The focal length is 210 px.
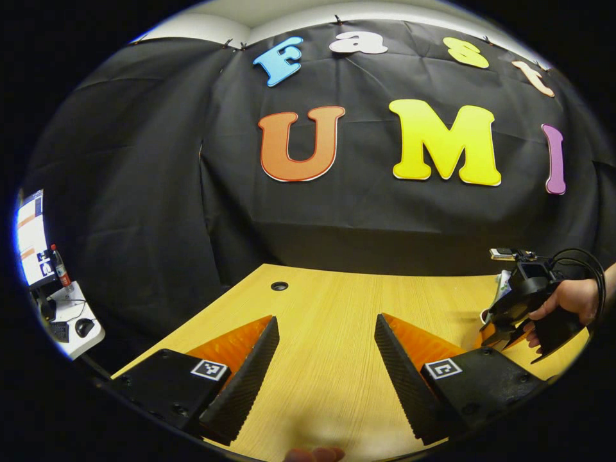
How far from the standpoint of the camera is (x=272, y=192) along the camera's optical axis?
0.653m

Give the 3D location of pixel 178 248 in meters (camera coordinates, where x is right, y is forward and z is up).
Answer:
(-0.448, 0.592, -0.065)

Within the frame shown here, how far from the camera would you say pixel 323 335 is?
0.332m

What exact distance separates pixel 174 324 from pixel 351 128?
961 mm

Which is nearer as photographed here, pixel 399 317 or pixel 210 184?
pixel 399 317

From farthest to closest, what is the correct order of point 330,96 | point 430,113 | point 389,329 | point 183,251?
point 183,251 > point 330,96 > point 430,113 > point 389,329

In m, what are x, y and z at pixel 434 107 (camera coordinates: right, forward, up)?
(0.372, 0.424, 0.442)

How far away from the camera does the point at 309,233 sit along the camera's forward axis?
0.628 meters

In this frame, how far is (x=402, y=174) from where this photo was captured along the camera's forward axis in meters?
0.515

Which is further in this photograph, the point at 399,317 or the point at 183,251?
the point at 183,251

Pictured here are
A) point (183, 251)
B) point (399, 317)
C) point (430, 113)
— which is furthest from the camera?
point (183, 251)

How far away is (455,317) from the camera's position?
1.055 feet

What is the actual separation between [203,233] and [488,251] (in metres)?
0.980

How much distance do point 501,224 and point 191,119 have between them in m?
1.148

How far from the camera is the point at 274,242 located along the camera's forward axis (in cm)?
67.6

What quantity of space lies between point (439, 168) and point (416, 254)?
0.983 feet

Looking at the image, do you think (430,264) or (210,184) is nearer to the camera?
(430,264)

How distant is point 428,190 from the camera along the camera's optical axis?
0.494 m

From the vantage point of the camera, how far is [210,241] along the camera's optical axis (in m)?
0.715

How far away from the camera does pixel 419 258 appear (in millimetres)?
533

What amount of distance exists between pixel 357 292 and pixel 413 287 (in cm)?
16.0

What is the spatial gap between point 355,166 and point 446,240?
0.368 meters

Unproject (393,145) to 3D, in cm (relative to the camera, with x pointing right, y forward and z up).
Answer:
(24.1, 50.9, 28.6)
